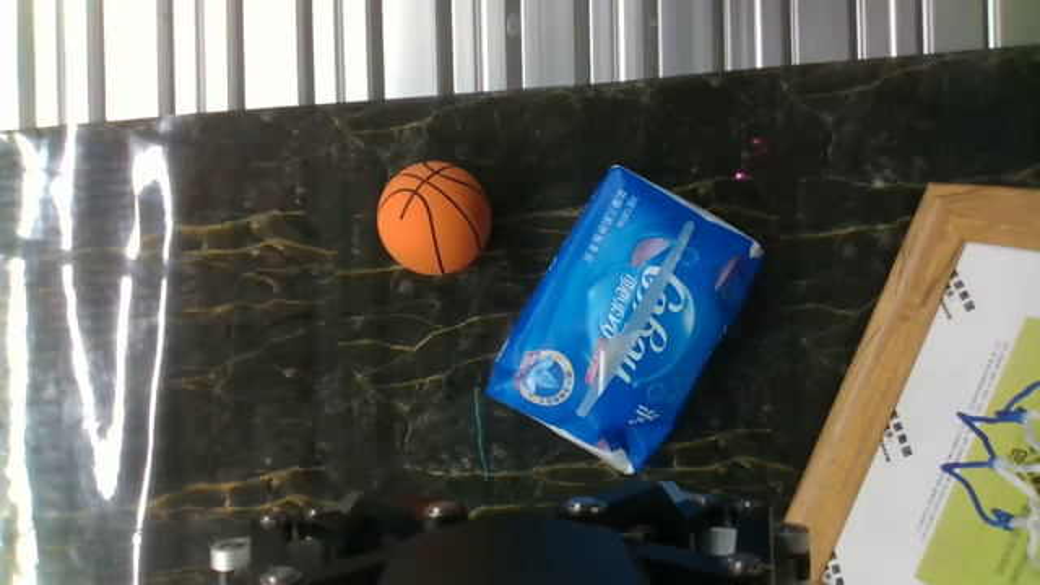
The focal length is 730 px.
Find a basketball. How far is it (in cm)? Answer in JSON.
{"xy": [431, 212], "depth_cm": 36.5}
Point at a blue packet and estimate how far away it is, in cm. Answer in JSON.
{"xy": [634, 307], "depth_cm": 37.1}
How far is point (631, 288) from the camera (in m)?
0.373
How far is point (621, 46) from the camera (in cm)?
42.6
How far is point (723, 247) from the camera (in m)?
0.379
